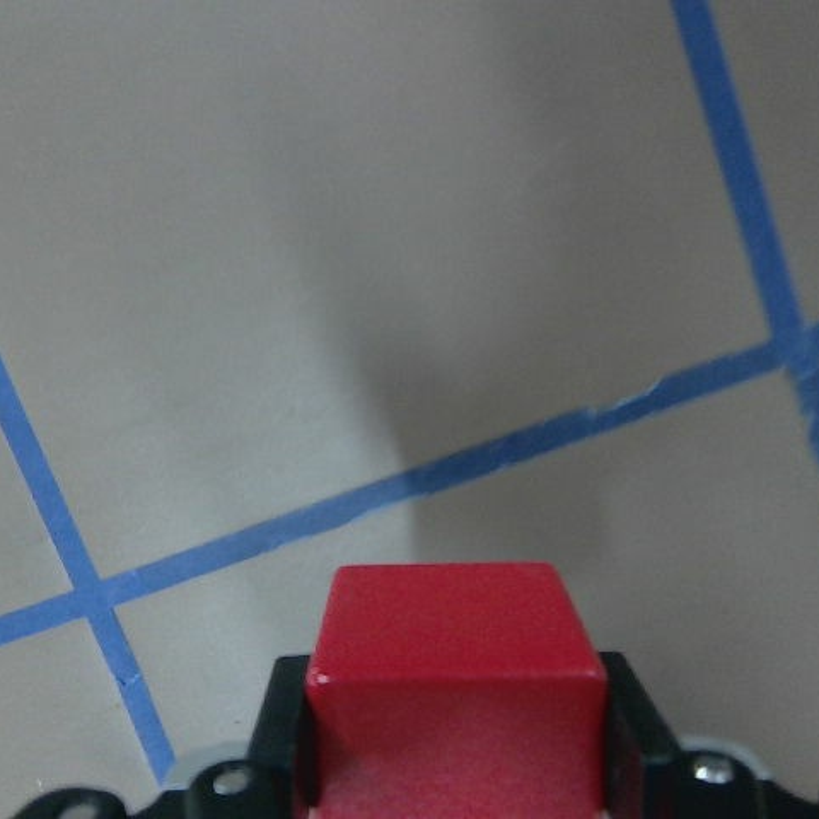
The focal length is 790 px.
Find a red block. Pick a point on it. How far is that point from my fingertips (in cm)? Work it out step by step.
Where the fingertips would meet: pixel (446, 695), depth ≈ 16.0 cm
Red block: pixel (458, 683), depth ≈ 13.0 cm
Ahead = object depth - fingertip depth = 13.0 - 16.0 = -3.0 cm
Right of the fingertips ≈ 0.0 cm
Down from the fingertips ≈ -1.3 cm
Total distance = sqrt(ahead^2 + right^2 + down^2) = sqrt((-3.0)^2 + 0.0^2 + (-1.3)^2) = 3.3 cm
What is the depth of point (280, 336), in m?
0.243
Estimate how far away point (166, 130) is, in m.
0.239
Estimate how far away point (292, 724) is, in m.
0.128
